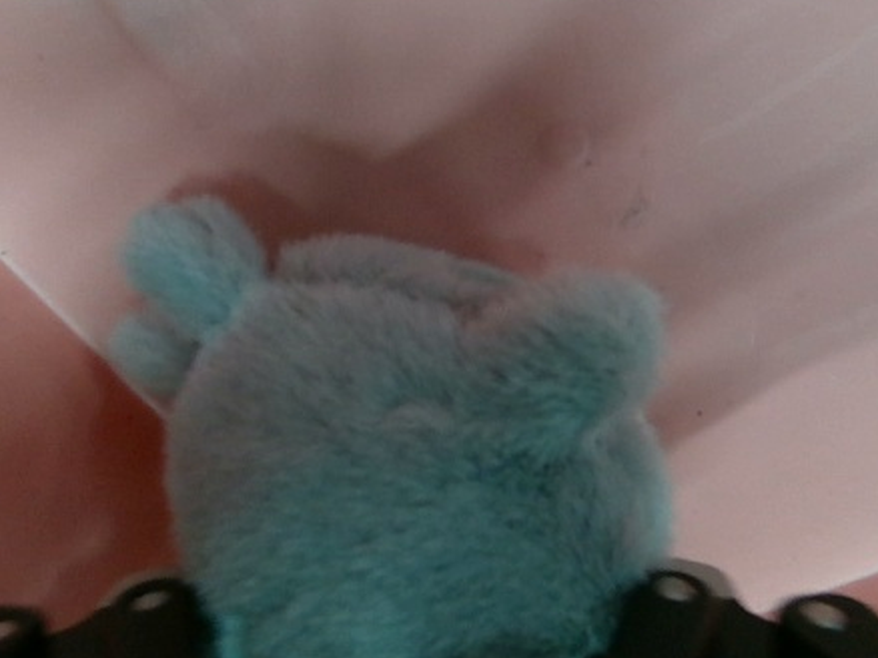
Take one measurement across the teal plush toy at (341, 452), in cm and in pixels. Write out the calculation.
Actual size: about 8.2 cm
Edge pixels: (167, 452), (660, 452)
Size in the image = 660 - 167 = 493 px
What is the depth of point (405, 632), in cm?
10.6
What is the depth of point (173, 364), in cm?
15.4
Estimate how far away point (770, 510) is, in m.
0.19
